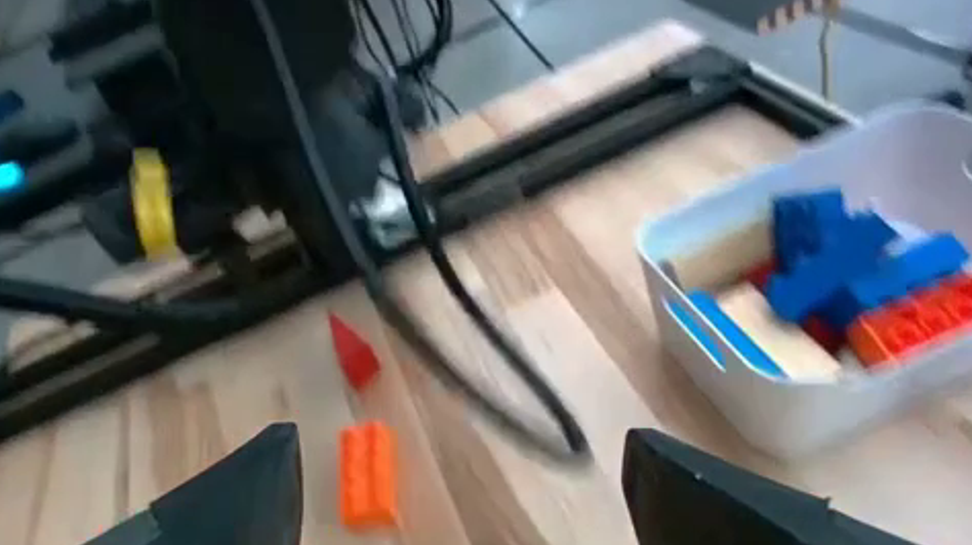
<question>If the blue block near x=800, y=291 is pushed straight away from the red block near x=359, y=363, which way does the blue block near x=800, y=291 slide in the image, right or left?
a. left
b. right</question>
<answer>b</answer>
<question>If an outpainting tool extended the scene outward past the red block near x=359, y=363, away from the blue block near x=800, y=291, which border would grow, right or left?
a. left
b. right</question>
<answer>a</answer>
